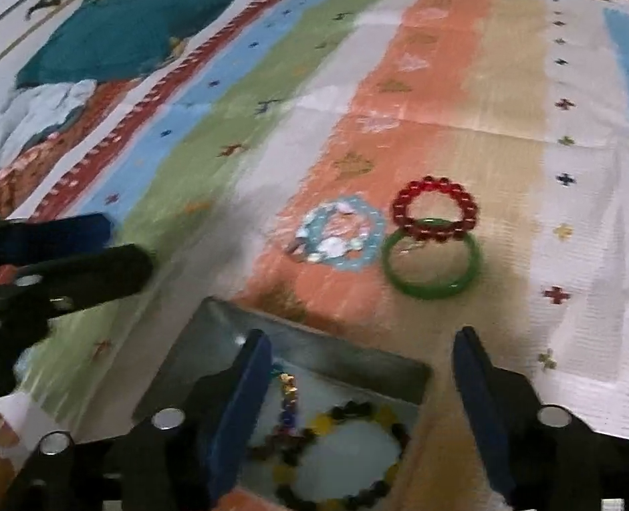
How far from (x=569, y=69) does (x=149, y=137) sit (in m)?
0.550

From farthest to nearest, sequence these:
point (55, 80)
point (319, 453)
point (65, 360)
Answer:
point (55, 80)
point (65, 360)
point (319, 453)

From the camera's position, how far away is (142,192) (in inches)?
17.21

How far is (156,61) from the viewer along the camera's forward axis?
0.630m

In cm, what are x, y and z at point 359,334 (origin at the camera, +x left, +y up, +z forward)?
(-3.0, -5.4, 27.8)

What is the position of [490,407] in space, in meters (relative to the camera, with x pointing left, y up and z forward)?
(-0.038, -0.034, 0.080)

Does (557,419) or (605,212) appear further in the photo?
(605,212)

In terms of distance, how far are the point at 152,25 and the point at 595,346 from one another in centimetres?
81.3

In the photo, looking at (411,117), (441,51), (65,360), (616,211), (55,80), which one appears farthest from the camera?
(55,80)

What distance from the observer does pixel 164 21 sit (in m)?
0.647

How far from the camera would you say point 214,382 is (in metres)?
0.092

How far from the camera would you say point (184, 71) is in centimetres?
61.2

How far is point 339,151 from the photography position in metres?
0.394

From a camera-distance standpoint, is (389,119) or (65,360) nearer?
(65,360)

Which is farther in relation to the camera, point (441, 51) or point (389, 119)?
point (441, 51)

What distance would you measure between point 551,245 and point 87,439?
39.3 cm

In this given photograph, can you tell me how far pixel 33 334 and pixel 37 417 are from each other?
10.70 inches

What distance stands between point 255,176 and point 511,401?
356 mm

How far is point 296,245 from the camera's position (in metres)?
0.336

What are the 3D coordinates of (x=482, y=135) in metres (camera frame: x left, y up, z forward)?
(-0.161, 0.116, 0.363)

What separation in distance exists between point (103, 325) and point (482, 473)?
1.045 feet

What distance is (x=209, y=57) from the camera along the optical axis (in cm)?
62.0

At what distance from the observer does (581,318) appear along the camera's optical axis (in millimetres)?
235
